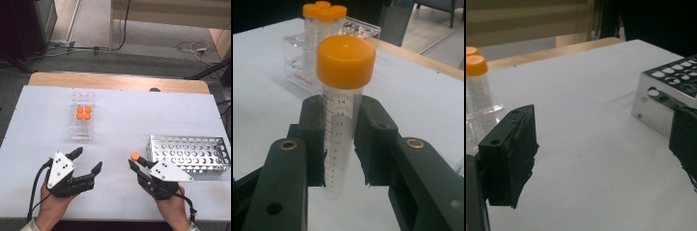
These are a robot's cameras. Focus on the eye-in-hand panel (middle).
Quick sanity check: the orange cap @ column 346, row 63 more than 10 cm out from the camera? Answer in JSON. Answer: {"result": false}
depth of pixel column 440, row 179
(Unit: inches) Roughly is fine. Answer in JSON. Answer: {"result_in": 2}
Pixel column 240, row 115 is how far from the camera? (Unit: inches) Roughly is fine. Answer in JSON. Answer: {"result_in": 10}
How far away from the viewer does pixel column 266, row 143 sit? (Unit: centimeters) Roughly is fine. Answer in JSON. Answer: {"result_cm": 24}
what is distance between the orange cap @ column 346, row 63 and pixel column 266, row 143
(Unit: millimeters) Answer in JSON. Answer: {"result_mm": 208}
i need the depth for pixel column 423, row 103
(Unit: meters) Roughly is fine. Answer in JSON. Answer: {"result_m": 0.35}
